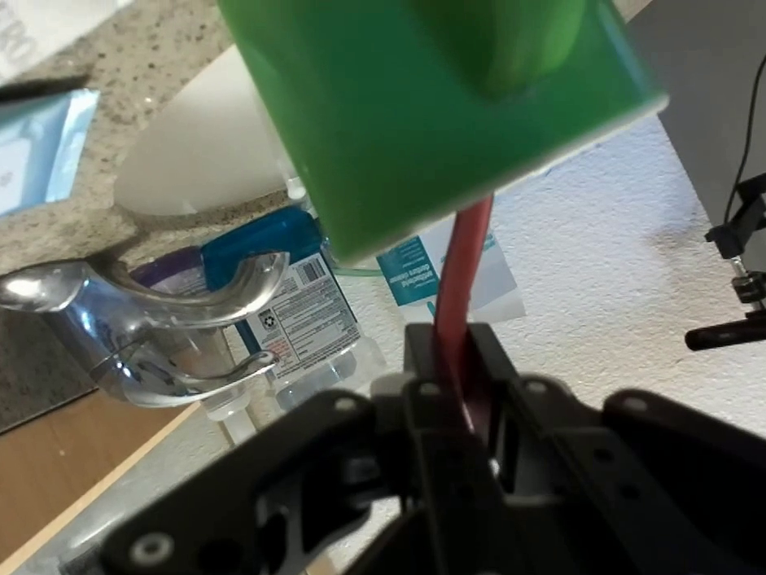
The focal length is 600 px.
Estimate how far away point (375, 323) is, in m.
0.867
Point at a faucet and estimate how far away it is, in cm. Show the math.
Position in the image: (106, 314)
Edge pixels: (134, 281), (137, 404)
Apparent size = √((137 - 134)² + (404 - 281)²) = 123 px
Physical size ≈ 8.3 cm
Depth = focal length · physical size / apparent size = 600 · 8.3 / 123 = 40.5 cm
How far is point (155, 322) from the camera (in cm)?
39.9
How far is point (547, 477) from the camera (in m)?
0.105
